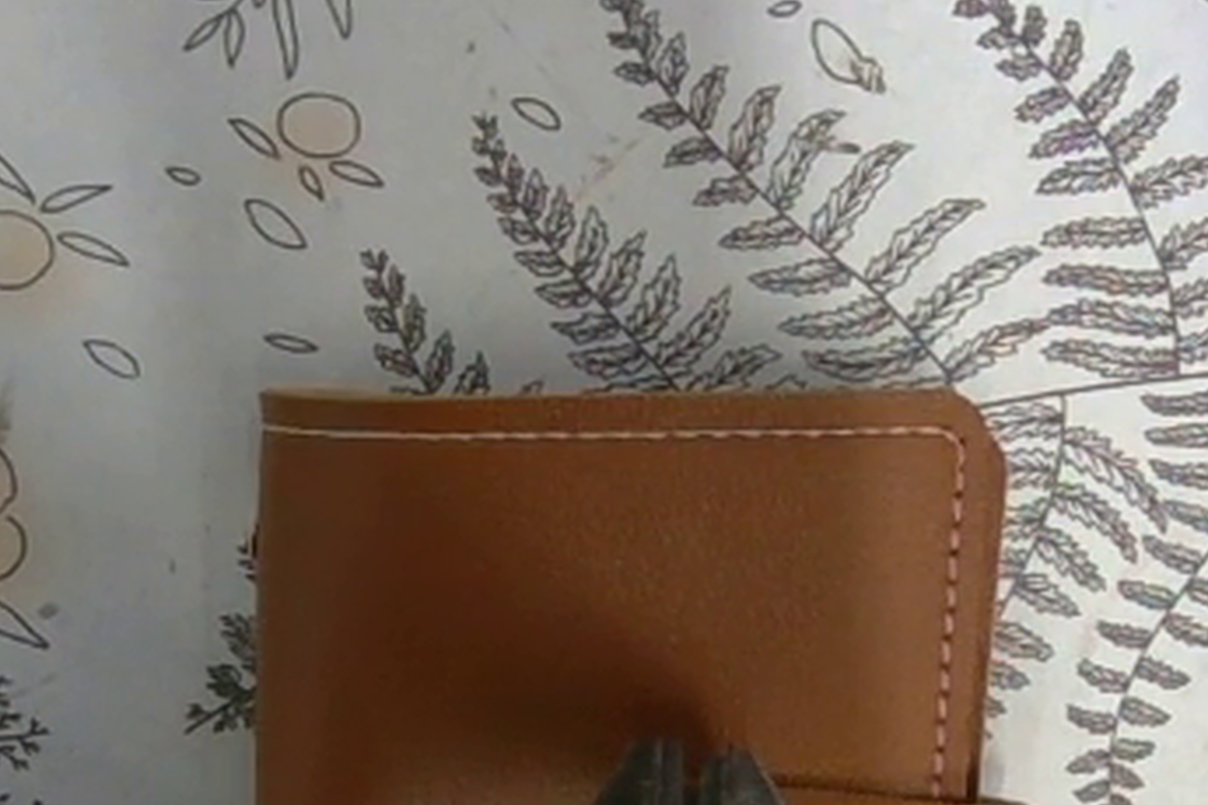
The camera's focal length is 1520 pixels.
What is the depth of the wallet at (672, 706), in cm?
15.7
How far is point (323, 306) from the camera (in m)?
0.158
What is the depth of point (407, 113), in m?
0.155
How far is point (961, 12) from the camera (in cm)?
15.8
